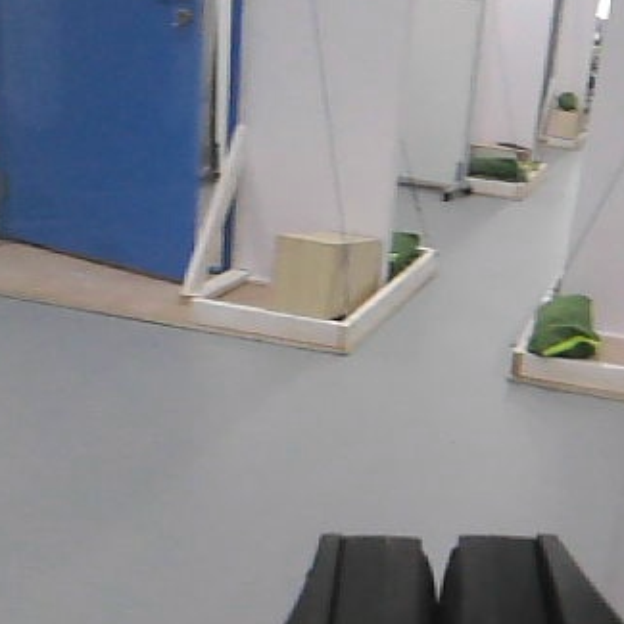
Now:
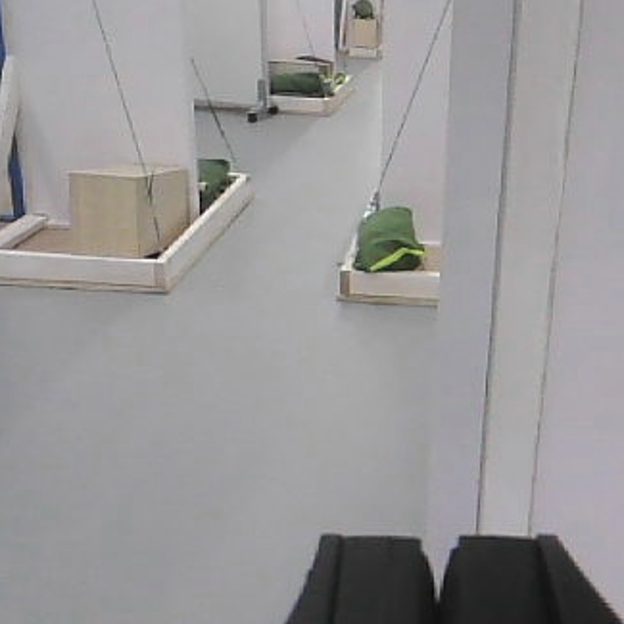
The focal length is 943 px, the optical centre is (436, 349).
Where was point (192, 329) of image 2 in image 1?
[367, 393]
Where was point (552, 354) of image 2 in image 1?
out of view
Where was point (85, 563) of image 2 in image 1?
[240, 608]
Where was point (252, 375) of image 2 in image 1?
[417, 446]
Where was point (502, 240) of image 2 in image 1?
out of view
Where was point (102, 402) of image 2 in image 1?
[276, 453]
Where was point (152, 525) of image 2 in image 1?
hidden
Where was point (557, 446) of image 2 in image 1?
out of view
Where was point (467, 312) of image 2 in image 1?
out of view
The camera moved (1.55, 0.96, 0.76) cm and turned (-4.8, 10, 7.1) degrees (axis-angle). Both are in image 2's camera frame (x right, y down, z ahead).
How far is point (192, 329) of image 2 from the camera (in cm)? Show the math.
In image 1: (367, 393)
Lens distortion: small
Without the rotation = (367, 393) rotated by (4.8, -10, -7.1) degrees = (199, 333)
Parallax in x = 199 − 192 = 7 px, too small to triangulate
Estimated depth ≈ 260.5 cm
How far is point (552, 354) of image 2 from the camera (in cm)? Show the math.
In image 1: out of view, so can't triangulate
Estimated depth ≈ 52.1 cm
